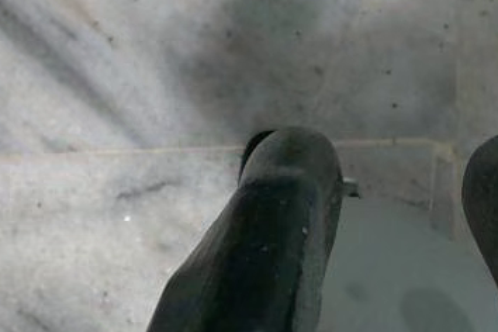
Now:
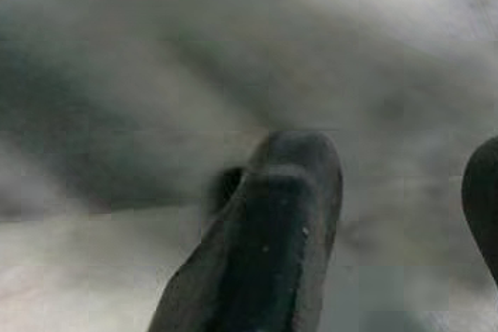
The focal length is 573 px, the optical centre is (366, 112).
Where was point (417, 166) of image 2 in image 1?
[232, 134]
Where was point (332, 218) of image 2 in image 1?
on the gripper
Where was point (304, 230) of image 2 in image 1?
on the gripper
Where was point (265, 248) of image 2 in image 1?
on the gripper
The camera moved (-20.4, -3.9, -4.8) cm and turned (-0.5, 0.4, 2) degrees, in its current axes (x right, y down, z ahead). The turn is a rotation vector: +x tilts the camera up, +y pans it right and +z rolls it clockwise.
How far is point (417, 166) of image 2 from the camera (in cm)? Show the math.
Match in image 1: (232, 134)
Lens distortion: small
Corrected for the turn = (232, 134) rotated by (0.5, -0.4, -2) degrees = (229, 134)
Disparity in x = 229 - 417 = -188 px
Pixels from centre = 229 - 366 = -137 px
Depth = (focal length × move right - pixels from centre × move ahead) / disparity = (573 × (-20.4) - (-137) × (-4.8)) / (-188) = (-11689.2 - 657.6) / (-188) = -12346.8 / (-188) = 65.7 cm
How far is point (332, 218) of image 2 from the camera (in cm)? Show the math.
Match in image 1: it moves with the camera, so can't triangulate
Estimated depth ≈ 8.6 cm
